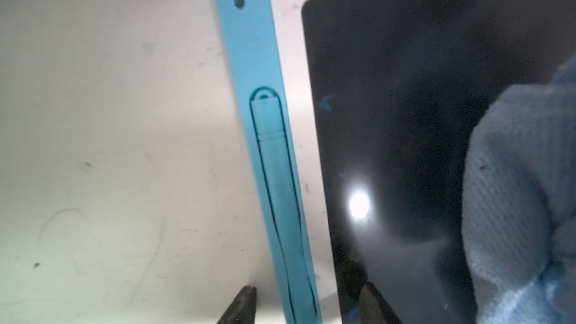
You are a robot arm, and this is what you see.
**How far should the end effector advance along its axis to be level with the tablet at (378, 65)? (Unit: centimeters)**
1.2 centimeters.

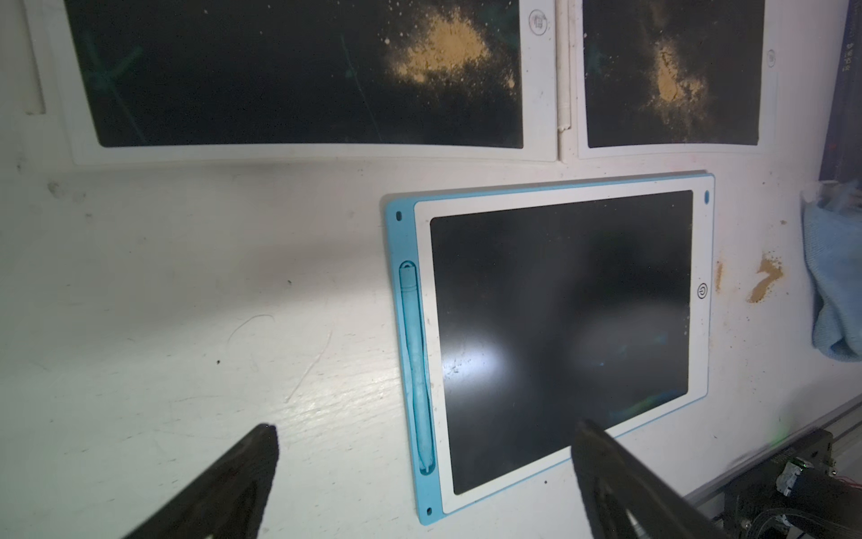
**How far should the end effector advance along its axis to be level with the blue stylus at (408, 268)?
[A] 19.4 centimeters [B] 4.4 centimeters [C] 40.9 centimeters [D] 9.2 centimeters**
D

